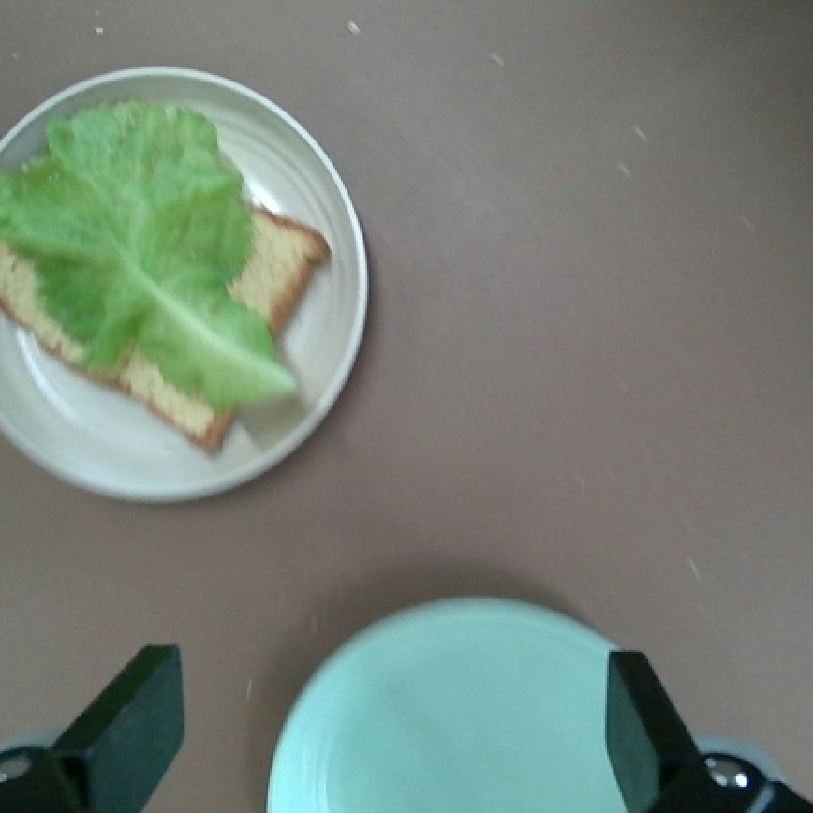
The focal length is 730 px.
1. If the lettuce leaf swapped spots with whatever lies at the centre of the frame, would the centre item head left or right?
Left
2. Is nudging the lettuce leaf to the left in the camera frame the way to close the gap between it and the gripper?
No
